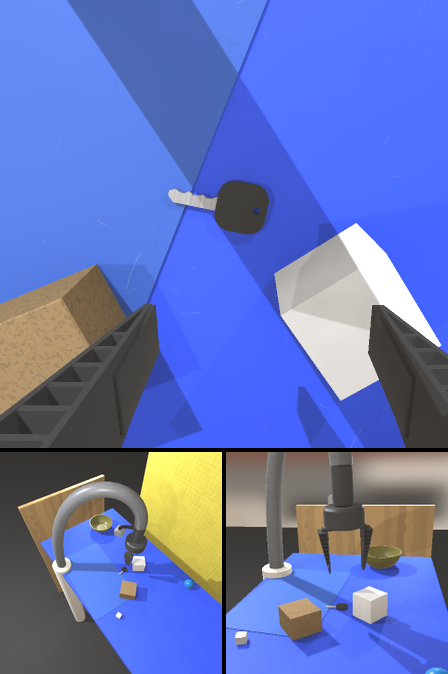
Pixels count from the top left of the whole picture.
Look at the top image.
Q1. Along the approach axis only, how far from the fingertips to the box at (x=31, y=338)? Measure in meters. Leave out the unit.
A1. 0.047

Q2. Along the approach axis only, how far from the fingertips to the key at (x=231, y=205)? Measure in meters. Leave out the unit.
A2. 0.096

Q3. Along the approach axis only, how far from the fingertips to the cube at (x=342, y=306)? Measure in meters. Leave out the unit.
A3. 0.048

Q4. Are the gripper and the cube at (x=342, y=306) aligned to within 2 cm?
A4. No.

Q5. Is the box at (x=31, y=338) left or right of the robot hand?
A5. left

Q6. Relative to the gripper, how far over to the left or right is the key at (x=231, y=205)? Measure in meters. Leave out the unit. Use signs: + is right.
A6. -0.017

